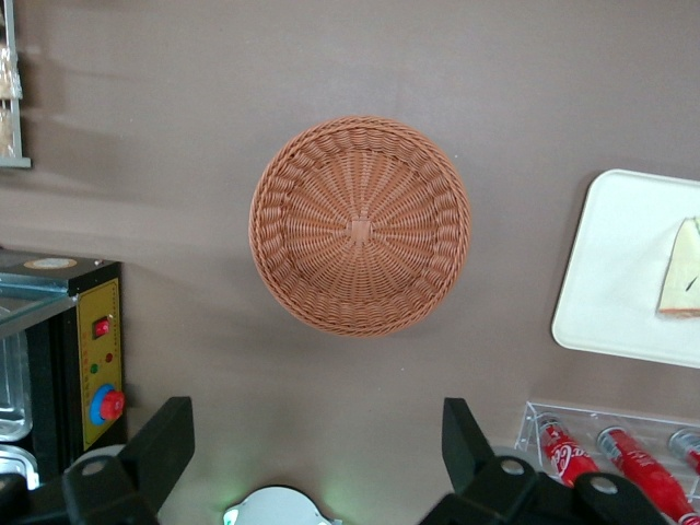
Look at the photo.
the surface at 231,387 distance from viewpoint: 27 inches
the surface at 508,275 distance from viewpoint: 24 inches
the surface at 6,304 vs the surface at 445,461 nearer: the surface at 445,461
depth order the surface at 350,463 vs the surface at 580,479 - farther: the surface at 350,463
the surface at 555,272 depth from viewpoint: 24 inches
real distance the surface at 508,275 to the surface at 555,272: 3 inches
